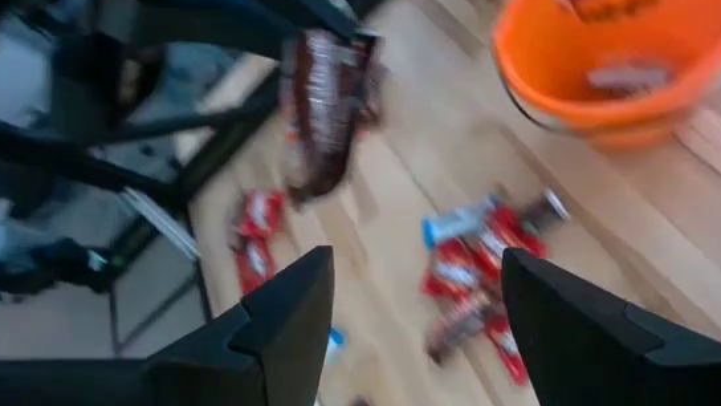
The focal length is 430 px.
**The orange bucket at (630, 41) is on the left or the right of the end effector?**
The answer is right.

**Along the gripper's forward direction, how far do the fingertips have left to the orange bucket at (630, 41) (millimetres)?**
Approximately 334 millimeters.

**What's the end-effector-frame vertical offset between the gripper's line and the orange bucket at (630, 41) (millimetres)?**
Jog 52 millimeters up.

